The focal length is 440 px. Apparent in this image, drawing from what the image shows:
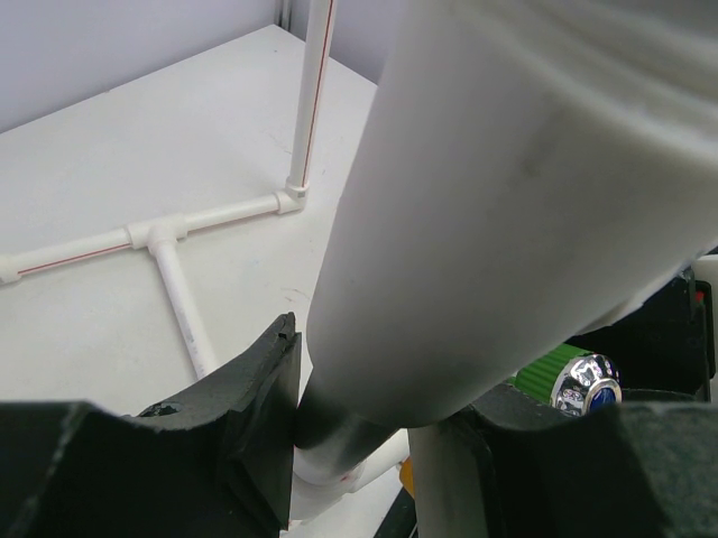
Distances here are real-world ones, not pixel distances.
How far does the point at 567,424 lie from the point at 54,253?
60.8cm

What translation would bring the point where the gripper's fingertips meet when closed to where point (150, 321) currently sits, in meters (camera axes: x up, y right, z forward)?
(-0.034, -0.240, 0.353)

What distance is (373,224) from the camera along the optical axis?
0.062 m

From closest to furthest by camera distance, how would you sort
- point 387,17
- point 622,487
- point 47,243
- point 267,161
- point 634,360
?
point 622,487, point 634,360, point 47,243, point 267,161, point 387,17

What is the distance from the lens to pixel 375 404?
0.084 meters

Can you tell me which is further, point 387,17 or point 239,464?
point 387,17

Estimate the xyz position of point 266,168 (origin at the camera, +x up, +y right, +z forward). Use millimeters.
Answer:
(167, -148, 685)

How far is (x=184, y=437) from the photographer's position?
4.3 centimetres

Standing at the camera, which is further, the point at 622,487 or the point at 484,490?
the point at 484,490

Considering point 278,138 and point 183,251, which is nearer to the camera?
point 183,251

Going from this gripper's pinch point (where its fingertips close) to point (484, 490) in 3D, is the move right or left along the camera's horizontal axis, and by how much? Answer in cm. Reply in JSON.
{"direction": "right", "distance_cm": 1.9}

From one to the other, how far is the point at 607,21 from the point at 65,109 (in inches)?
31.82

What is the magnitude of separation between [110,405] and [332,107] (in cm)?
61.2

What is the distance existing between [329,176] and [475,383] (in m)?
0.663

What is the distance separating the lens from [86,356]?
46.4 centimetres

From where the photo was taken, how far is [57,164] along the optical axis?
596mm

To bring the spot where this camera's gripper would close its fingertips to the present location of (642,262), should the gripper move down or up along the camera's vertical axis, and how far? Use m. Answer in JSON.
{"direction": "up", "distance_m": 0.019}

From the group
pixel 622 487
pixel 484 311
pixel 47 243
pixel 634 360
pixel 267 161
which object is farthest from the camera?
pixel 267 161

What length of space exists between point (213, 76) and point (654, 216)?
0.871m

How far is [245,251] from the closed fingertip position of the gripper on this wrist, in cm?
46.6

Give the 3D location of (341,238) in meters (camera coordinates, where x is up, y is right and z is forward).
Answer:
(0.006, -0.003, 0.073)

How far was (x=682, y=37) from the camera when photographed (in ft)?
0.127

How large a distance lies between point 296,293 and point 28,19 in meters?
0.494

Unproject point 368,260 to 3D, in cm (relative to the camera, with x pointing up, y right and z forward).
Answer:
(0.2, 0.1, 6.6)

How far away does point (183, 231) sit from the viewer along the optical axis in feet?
1.874

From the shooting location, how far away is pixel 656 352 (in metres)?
0.203

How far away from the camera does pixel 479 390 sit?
7.6 centimetres
